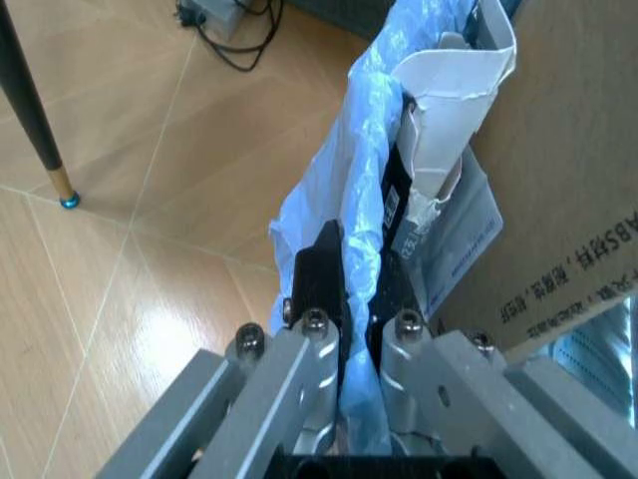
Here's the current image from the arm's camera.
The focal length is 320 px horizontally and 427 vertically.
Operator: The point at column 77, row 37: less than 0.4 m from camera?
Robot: No
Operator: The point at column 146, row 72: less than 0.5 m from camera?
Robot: No
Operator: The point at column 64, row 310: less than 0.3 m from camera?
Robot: No
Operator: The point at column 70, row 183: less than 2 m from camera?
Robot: Yes
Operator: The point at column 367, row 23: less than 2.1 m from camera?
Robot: Yes
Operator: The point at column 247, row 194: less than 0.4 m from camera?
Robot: No
